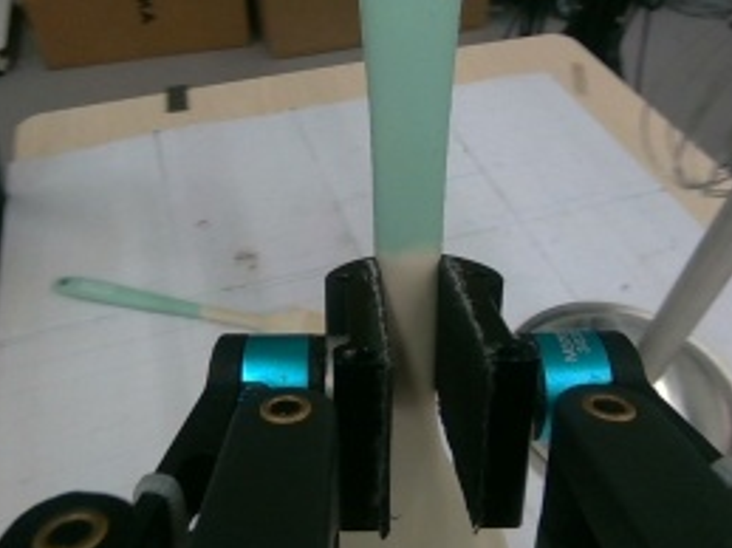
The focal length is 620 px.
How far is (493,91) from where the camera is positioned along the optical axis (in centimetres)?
58.8

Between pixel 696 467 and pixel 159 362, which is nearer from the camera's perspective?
pixel 696 467

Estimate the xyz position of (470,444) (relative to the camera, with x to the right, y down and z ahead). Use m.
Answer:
(0.013, 0.022, 0.078)

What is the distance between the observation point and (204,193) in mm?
479

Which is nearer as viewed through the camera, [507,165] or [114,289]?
[114,289]

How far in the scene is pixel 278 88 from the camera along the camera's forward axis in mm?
606

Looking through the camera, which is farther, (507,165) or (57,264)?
(507,165)

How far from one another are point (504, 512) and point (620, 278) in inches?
15.33

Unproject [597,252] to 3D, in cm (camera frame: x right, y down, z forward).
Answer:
(16.5, -1.5, 44.5)

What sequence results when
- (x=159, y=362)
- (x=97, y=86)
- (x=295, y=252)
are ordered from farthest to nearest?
(x=97, y=86) → (x=295, y=252) → (x=159, y=362)

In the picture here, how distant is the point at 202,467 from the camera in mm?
69

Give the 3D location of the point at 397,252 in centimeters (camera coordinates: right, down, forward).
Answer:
(0.4, -0.3, 8.6)

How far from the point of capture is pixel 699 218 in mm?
474

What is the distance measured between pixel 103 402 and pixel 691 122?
1.775m

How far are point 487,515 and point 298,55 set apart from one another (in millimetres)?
1898

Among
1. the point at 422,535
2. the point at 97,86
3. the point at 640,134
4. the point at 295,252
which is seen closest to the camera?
the point at 422,535

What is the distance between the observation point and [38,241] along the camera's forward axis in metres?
0.439

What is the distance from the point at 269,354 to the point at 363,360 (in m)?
0.014

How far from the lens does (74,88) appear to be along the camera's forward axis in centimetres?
171.9

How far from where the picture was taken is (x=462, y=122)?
1.813 feet

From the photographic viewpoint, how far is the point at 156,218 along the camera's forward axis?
45.7cm

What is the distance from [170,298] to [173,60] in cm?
163.7

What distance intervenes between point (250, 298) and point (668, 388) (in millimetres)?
261
